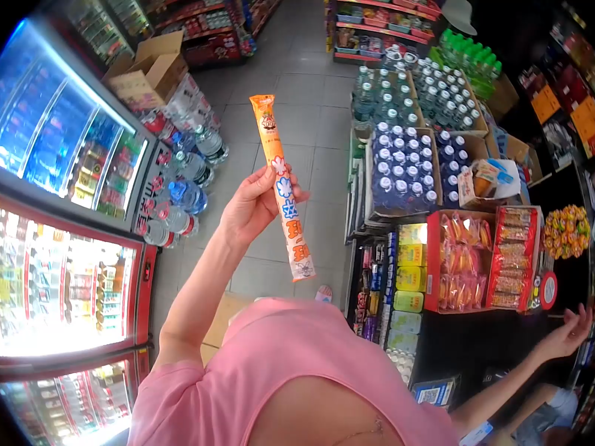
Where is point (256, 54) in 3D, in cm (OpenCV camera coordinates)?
(-42.4, -169.4, 180.4)

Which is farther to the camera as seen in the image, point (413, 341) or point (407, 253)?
point (407, 253)

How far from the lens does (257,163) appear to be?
1.474m

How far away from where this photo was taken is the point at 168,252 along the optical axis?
1390 mm

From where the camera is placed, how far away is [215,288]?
307mm

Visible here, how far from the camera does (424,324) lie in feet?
1.568

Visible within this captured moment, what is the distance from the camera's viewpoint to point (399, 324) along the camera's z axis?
0.564 meters

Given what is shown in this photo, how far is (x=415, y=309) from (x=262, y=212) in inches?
19.94

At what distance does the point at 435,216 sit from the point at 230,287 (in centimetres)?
121.7

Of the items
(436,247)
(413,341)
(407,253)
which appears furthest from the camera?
(407,253)

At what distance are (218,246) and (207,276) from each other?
0.155ft

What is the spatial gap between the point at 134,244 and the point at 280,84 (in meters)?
1.725

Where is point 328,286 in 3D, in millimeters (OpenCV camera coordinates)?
(177, 363, 1258)

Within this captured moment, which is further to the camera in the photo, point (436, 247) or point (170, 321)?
point (436, 247)

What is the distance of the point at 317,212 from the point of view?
138.2 centimetres

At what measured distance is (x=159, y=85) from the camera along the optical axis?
0.816m

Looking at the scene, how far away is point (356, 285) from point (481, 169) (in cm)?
72.5

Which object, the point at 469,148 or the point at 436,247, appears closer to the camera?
the point at 436,247

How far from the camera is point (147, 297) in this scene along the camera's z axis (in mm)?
1236

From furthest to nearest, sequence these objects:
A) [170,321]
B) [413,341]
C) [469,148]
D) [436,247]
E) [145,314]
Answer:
[145,314] > [469,148] > [413,341] > [436,247] > [170,321]

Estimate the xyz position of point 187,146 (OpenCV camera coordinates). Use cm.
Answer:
(-76.3, -53.1, 138.7)

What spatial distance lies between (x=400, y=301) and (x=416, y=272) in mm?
100

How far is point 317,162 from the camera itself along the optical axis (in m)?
1.465
